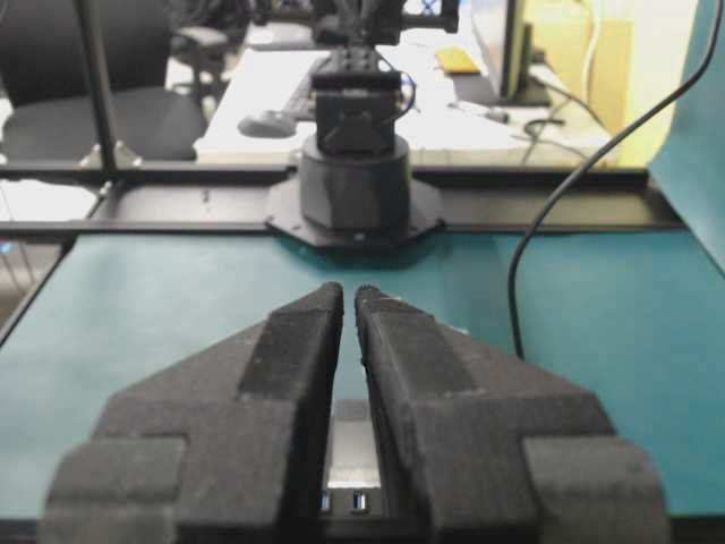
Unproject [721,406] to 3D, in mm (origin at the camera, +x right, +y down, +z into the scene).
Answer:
(289, 100, 586)

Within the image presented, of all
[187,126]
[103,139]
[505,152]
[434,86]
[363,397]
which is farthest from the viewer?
[187,126]

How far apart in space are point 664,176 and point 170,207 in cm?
59.2

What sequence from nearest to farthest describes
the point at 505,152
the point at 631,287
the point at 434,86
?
the point at 631,287, the point at 505,152, the point at 434,86

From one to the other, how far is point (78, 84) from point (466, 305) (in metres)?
1.62

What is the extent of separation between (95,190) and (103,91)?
0.12 m

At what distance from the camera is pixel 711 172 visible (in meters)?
0.77

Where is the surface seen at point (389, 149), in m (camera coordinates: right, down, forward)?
(0.030, -0.128, 0.710)

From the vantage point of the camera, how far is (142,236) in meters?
0.81

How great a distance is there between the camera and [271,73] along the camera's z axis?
1.50 metres

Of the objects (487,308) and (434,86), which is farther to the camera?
(434,86)

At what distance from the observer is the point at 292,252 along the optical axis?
31.11 inches

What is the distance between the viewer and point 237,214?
34.14 inches

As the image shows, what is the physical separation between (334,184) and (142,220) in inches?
10.06

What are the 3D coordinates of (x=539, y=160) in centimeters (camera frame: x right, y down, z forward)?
(26.7, -17.8, 108.3)

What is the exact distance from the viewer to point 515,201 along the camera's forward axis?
91.1 cm

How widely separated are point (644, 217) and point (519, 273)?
0.23m

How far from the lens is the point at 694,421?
0.57 metres

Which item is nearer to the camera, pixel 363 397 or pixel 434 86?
pixel 363 397

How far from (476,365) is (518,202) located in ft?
2.74

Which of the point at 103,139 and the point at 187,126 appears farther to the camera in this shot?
the point at 187,126

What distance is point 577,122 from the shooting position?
1236 mm

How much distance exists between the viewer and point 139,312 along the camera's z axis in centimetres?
68.3
